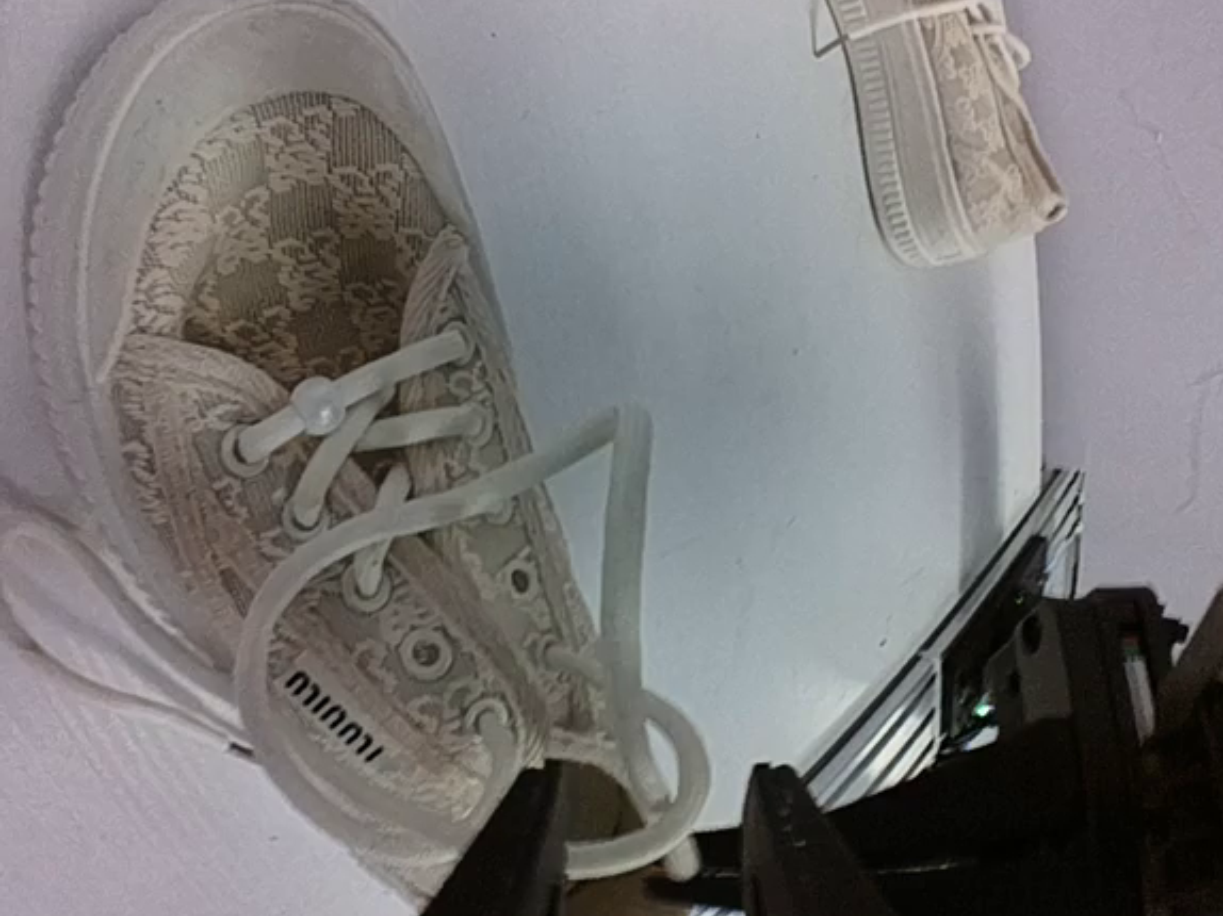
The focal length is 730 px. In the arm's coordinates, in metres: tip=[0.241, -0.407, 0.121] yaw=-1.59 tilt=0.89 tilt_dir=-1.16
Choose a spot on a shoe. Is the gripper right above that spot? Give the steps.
Shoe: pixel (959, 171)
Going straight down, the gripper lands at: (494, 696)
Gap right in the picture ~ 0.259 m
Gap up in the picture ~ 0.143 m
Picture right, in the arm's axes = (cos(yaw), sin(yaw)) = (cos(-1.59), sin(-1.59)) = (-0.019, -1.000)
Picture up, in the arm's axes = (-sin(yaw), cos(yaw)) = (1.000, -0.019)
Move = gap right * picture right + gap up * picture up = 0.259 * (-0.019, -1.000) + 0.143 * (1.000, -0.019) = (0.138, -0.262) m
Target = tip + move = (0.241, -0.407) + (0.138, -0.262) = (0.379, -0.669) m
Length of the move = sqrt(0.138**2 + (-0.262)**2) = 0.296 m
Lined up (within 0.02 m)? 0.296 >= 0.02, so no
